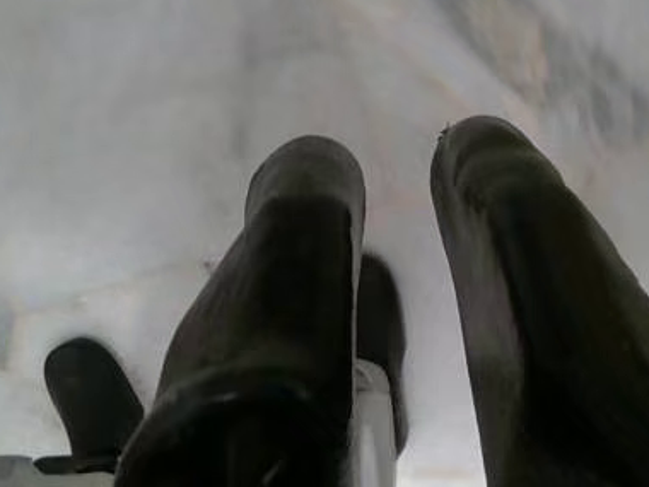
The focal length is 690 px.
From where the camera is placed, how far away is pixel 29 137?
2.163 feet

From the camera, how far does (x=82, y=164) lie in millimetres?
656

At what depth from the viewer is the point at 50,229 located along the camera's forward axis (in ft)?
2.18

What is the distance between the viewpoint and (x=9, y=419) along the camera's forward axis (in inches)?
27.12

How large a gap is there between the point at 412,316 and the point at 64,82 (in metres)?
0.39

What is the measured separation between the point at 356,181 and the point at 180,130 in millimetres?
568

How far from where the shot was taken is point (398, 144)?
62.2 centimetres

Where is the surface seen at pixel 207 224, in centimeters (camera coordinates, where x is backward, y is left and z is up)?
(-64.8, 10.7, 1.8)

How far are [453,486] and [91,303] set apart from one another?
0.38 metres

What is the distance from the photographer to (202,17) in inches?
24.82

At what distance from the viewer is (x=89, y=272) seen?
66.6 cm

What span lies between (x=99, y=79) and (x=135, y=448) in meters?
0.62

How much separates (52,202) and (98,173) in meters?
0.05

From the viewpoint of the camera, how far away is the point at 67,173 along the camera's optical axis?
65.9 cm

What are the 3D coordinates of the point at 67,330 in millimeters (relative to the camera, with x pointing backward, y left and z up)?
(-674, 240, -81)

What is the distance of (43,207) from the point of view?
664 mm

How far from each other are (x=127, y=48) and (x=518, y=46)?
1.174ft

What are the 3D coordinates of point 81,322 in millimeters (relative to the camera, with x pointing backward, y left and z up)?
(-672, 227, -73)
